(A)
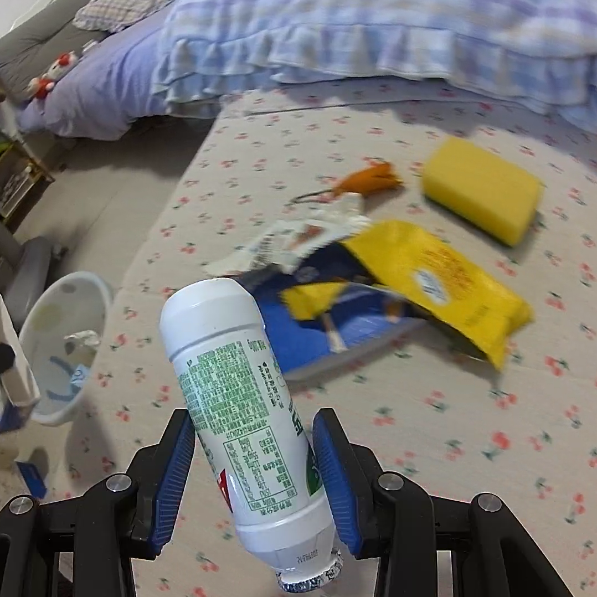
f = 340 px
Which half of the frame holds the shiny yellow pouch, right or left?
right
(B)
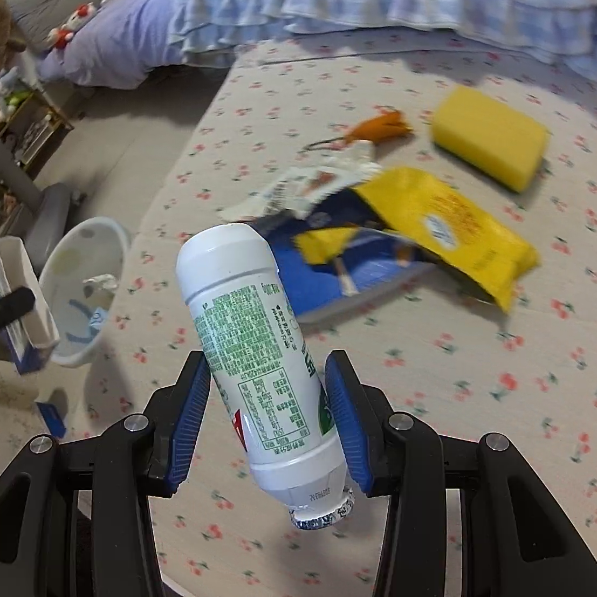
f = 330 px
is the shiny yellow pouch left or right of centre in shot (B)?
right
